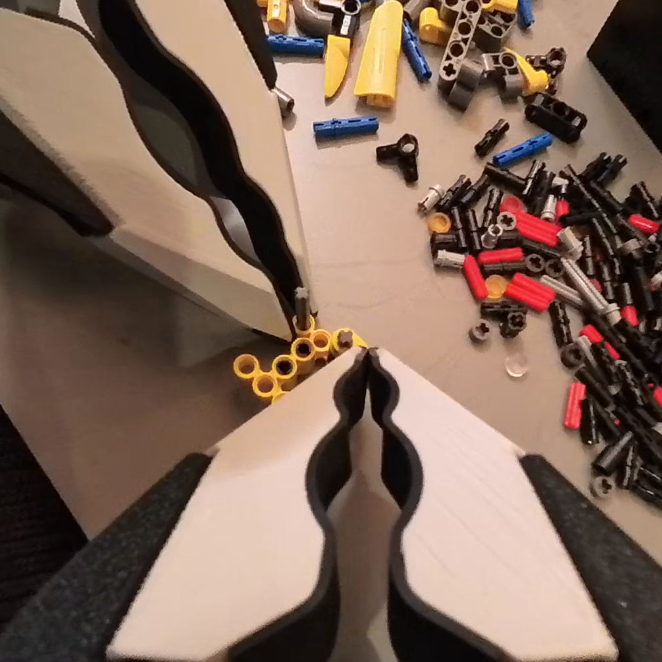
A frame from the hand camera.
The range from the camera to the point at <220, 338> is 18.2 centimeters.
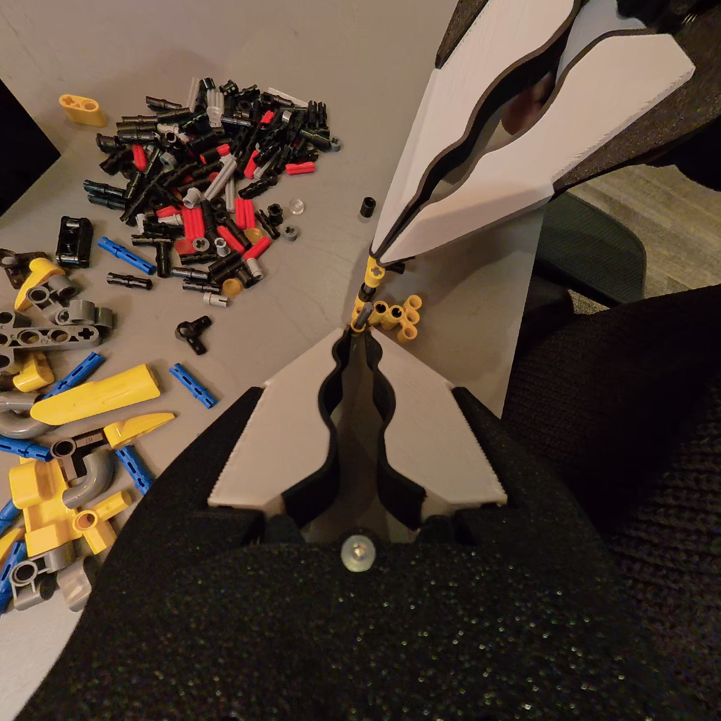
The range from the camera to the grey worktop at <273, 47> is 18.6 centimeters.
